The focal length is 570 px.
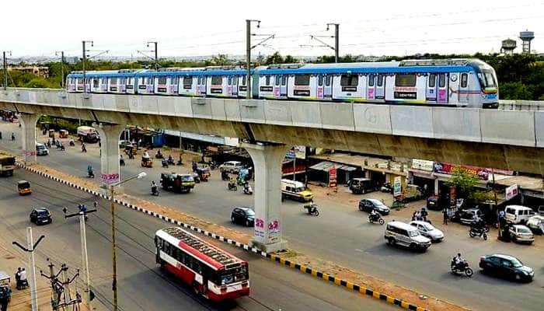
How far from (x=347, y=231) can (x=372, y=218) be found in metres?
2.96

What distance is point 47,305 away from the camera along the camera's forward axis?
2316 centimetres

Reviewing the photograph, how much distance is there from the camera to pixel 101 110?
137ft

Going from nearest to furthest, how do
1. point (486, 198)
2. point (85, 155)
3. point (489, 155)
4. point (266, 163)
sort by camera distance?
1. point (489, 155)
2. point (266, 163)
3. point (486, 198)
4. point (85, 155)

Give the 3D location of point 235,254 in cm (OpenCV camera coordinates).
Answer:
(-189, 508, 2902)

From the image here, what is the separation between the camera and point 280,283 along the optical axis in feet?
81.8

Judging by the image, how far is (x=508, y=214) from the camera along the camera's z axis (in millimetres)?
36656

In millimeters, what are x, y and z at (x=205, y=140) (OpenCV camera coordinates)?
(-7775, -1773, 66188)

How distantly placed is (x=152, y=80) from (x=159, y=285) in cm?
2107

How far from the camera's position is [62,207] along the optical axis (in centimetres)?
4053

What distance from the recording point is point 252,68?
105 ft

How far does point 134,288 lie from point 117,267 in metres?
3.24

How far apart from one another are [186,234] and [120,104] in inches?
613

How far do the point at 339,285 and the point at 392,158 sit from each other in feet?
97.5

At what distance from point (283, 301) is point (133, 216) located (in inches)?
688

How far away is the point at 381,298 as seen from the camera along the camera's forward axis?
23141mm

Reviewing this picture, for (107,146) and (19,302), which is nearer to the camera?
(19,302)

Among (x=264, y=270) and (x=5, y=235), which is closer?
(x=264, y=270)

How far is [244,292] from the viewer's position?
22062 mm

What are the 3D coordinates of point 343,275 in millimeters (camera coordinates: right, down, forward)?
(3237, 5466, 25750)

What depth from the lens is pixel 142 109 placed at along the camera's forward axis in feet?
115

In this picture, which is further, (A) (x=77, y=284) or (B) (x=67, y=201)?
(B) (x=67, y=201)

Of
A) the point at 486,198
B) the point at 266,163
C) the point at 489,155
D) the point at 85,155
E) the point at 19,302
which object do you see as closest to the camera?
the point at 489,155
